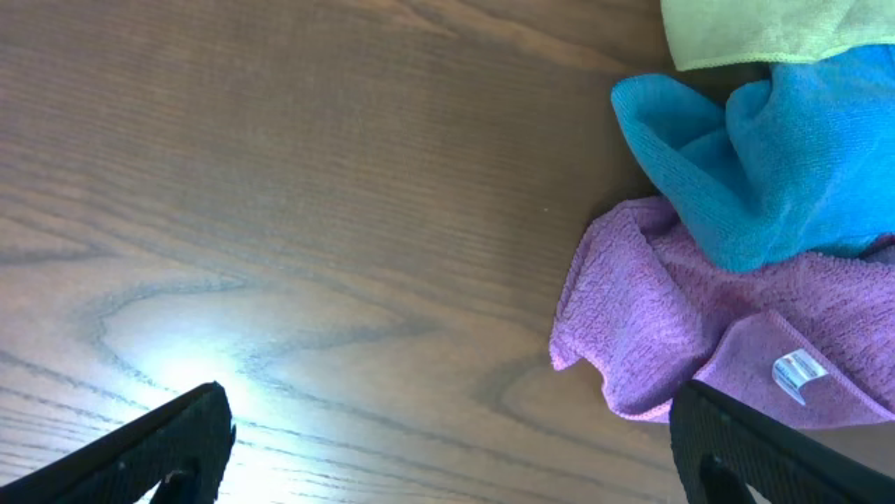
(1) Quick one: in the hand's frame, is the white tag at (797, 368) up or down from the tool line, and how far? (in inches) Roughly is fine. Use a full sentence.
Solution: The gripper's vertical error to the white tag at (797, 368), expressed in its own frame, is 4 inches down.
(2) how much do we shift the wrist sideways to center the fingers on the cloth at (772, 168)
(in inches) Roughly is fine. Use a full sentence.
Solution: Seen from the wrist camera, the cloth at (772, 168) is offset from the fingertips by 7 inches to the right.
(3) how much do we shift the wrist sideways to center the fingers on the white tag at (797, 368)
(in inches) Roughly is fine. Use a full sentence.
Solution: Seen from the wrist camera, the white tag at (797, 368) is offset from the fingertips by 9 inches to the right.
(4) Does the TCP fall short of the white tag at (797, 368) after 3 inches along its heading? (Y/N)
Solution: Y.
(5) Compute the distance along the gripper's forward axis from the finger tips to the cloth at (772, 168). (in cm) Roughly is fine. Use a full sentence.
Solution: The approach-axis offset between the TCP and the cloth at (772, 168) is 16 centimetres.
